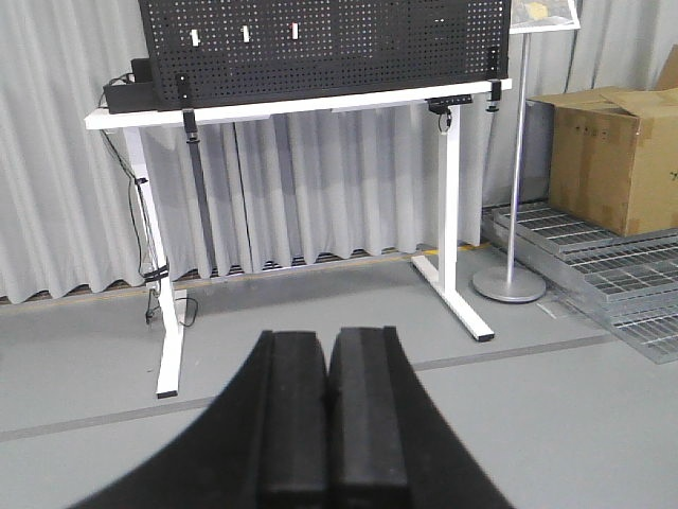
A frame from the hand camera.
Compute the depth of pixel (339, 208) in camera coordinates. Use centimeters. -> That's 227.4 centimeters.
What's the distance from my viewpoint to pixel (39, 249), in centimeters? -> I'd estimate 209.4 centimeters.
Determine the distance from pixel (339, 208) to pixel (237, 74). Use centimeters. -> Around 100.2 centimeters, point to point.
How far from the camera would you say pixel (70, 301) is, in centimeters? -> About 219.4 centimeters.
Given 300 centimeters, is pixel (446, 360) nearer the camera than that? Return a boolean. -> true
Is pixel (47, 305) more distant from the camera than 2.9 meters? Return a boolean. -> false
